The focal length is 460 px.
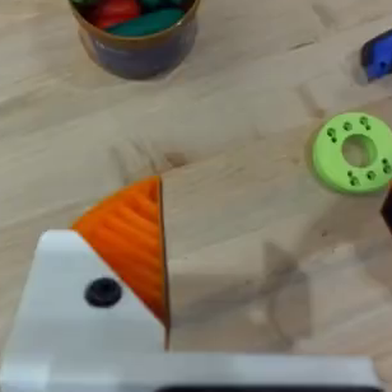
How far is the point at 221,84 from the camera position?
1.776ft

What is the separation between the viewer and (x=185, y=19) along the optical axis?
18.12 inches

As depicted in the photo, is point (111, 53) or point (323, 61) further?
point (323, 61)

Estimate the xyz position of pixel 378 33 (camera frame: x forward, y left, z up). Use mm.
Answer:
(573, -217, 194)

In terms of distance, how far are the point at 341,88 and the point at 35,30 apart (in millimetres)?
367

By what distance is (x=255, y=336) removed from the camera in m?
0.474

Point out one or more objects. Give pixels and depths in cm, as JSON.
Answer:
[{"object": "dark green vegetable", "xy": [148, 20], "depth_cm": 48.4}]

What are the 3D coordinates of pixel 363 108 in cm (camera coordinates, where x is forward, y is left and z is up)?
(54.8, -19.1, 10.0)

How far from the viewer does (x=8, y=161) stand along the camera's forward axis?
0.496 meters

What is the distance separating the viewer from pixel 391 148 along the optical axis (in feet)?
1.682

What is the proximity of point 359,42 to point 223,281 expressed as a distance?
329mm

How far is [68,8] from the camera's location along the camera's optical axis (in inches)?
21.65

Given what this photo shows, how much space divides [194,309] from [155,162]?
0.163m

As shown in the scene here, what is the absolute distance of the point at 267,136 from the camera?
0.529 metres

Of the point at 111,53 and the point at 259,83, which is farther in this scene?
the point at 259,83

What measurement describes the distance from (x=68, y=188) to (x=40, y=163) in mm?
43

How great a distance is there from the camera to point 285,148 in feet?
1.731
